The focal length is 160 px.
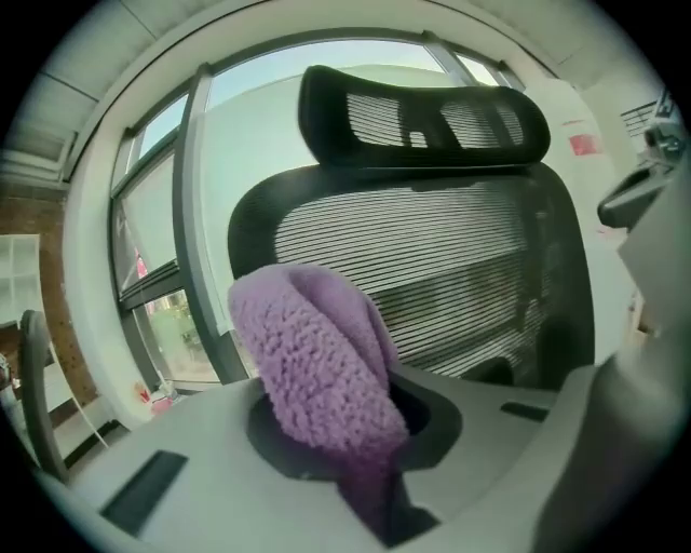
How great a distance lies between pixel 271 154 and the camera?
0.587 meters

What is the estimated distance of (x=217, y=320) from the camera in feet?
1.996

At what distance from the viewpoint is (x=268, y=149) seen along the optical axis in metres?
0.582

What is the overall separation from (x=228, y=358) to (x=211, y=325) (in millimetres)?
170

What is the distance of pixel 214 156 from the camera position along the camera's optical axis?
1.854 ft

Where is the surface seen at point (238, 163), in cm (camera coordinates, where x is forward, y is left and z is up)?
(58.2, 50.5, 52.2)

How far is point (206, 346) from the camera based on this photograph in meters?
0.545

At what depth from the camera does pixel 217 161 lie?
0.571m

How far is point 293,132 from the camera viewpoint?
577 millimetres

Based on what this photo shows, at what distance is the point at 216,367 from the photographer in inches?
21.86

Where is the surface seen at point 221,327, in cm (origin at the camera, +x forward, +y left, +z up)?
(61.9, 57.3, -23.7)

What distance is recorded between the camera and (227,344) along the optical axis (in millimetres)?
622

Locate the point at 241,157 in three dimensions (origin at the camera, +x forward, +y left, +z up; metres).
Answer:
(0.579, 0.493, 0.555)
